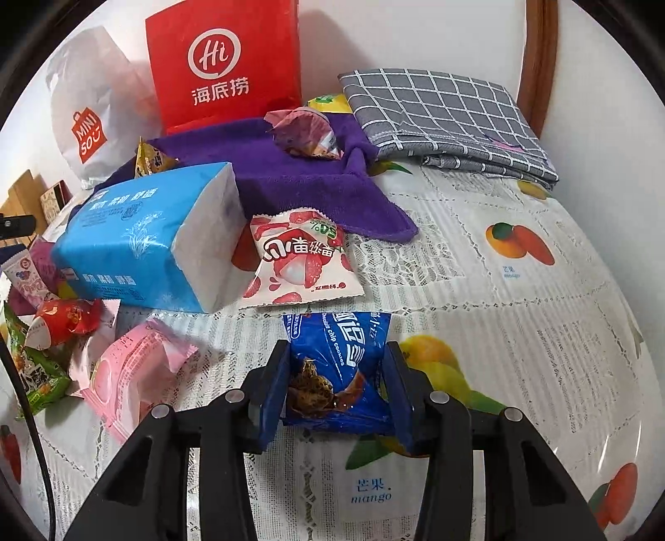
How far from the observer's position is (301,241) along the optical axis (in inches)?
5.71

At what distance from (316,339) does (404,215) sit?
120mm

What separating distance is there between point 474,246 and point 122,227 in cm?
24.0

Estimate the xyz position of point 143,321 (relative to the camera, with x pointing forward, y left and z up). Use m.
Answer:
(0.133, 0.129, -0.025)

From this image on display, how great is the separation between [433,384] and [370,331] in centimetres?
4.3

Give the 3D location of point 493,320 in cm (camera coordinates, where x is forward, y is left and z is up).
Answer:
(13.6, -9.6, -2.3)

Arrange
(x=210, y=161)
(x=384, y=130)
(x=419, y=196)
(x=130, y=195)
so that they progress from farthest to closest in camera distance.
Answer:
(x=210, y=161)
(x=384, y=130)
(x=419, y=196)
(x=130, y=195)

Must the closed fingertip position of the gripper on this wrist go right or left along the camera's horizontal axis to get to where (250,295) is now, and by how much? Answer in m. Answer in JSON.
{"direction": "left", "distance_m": 0.050}

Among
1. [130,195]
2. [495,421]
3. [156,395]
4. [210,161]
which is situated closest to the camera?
[495,421]

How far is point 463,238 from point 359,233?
84mm

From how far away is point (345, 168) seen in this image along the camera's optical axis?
205 millimetres

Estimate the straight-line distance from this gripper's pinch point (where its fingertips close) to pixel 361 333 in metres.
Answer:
0.03

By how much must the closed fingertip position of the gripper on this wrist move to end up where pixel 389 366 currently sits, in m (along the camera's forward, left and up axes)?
(-0.028, -0.020, 0.002)

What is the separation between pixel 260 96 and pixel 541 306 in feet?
1.34

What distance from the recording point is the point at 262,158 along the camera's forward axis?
267mm

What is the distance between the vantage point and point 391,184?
231 mm

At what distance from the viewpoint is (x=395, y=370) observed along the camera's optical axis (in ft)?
0.31

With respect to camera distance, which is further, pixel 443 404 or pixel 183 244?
pixel 183 244

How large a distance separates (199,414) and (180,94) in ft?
1.41

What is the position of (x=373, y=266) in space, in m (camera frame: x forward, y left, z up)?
(0.164, -0.023, 0.011)

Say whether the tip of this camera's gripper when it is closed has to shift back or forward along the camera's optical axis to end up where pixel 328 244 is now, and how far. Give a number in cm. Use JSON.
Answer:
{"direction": "forward", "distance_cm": 1.9}

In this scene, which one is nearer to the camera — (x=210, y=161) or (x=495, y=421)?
(x=495, y=421)

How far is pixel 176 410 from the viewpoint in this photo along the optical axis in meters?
0.10

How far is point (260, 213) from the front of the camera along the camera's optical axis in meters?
0.18

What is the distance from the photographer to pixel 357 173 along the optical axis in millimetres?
167

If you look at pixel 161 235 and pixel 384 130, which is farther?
pixel 384 130

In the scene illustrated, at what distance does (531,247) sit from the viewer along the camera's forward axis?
182 millimetres
